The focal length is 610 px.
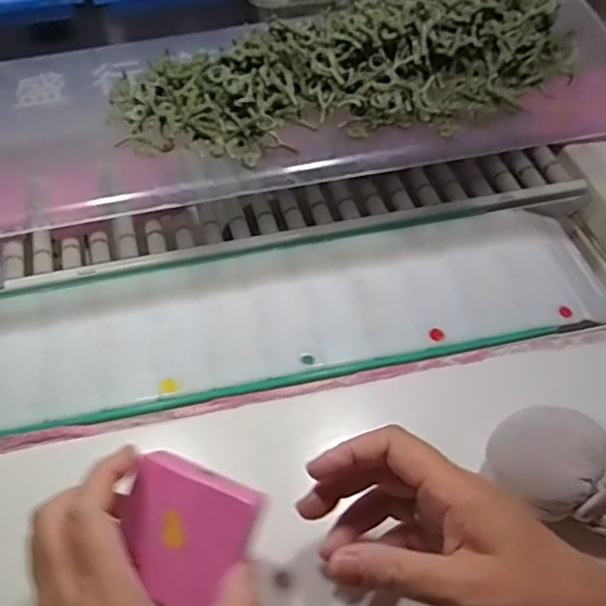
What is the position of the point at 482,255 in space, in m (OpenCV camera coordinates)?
(0.135, -0.035, 0.494)

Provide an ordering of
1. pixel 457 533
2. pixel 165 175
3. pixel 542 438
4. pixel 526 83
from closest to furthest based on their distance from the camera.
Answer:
pixel 457 533 → pixel 542 438 → pixel 165 175 → pixel 526 83

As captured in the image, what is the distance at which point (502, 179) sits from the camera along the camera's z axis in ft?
1.84

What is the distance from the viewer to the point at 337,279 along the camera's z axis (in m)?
0.47

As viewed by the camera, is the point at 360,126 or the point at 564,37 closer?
the point at 360,126

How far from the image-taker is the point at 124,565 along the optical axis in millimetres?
249

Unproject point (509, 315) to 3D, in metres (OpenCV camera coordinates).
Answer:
(0.146, 0.010, 0.462)

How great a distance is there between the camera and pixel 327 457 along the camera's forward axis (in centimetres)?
30.5

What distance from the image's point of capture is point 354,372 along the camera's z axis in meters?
0.42

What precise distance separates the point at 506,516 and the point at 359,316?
20.5 cm

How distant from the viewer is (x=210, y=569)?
28.6cm

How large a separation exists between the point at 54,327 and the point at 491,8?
1.223ft

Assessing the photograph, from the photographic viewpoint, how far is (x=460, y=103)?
0.44 meters

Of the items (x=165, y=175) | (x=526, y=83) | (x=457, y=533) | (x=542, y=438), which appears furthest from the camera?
(x=526, y=83)

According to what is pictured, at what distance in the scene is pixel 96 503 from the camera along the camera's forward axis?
0.26 metres

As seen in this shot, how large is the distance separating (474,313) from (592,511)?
0.16m

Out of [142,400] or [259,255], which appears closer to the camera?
[142,400]

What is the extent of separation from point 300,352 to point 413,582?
0.19 meters

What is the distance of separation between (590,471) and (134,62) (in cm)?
40.2

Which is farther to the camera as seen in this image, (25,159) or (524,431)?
(25,159)

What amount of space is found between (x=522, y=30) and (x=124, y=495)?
39.7cm

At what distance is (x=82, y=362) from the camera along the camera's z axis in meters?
0.41

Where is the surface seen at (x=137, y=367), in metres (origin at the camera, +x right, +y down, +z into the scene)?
(-0.115, 0.045, 0.409)
